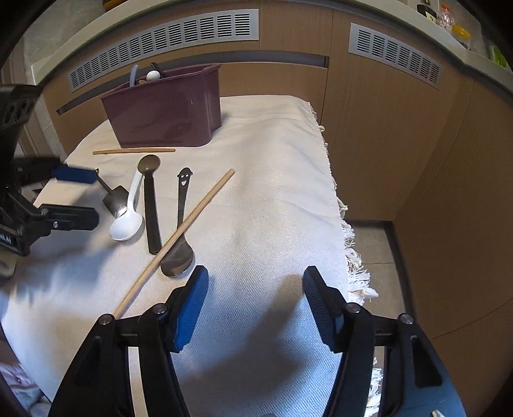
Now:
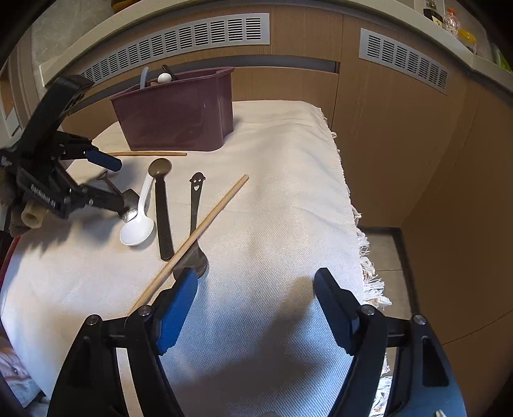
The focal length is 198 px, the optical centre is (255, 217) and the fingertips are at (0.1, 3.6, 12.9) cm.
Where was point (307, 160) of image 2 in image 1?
[293, 154]
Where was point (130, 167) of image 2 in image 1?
[120, 165]
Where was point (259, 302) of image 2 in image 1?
[245, 296]
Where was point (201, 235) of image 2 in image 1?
[187, 229]
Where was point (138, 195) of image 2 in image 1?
[128, 191]
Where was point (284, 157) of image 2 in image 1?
[270, 150]
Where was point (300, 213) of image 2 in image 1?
[284, 206]
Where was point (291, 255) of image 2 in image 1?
[274, 246]
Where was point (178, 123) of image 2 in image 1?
[166, 119]
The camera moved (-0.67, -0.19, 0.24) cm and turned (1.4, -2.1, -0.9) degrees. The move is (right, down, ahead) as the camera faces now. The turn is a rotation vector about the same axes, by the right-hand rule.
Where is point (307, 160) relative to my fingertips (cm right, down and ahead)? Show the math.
Same point in image 1: (293, 154)
Lens distortion: small
Corrected for the turn = (293, 154) rotated by (-1.4, 2.1, 0.9) degrees = (301, 159)
Shift in x = 301 - 307 = -6 px, too small to triangulate
Depth by eye ≈ 21.5 cm
Right of the camera ≈ 6.0 cm
Down from the camera ≈ -6.5 cm
From the fingertips = (right, down, depth) - fingertips = (6.0, -6.5, 21.5) - (0.1, 3.6, 12.9) = (5.9, -10.1, 8.6) cm
If I closed now, would that point be between the fingertips? no
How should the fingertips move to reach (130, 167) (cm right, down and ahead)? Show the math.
Same point in image 1: (120, 165)
Lens distortion: too large to triangulate
Depth by eye ≈ 24.3 cm
Right of the camera ≈ -18.3 cm
Down from the camera ≈ -7.4 cm
From the fingertips = (right, down, depth) - fingertips = (-18.3, -7.4, 24.3) - (0.1, 3.6, 12.9) = (-18.4, -11.0, 11.4) cm
If I closed now, would that point be between the fingertips? no
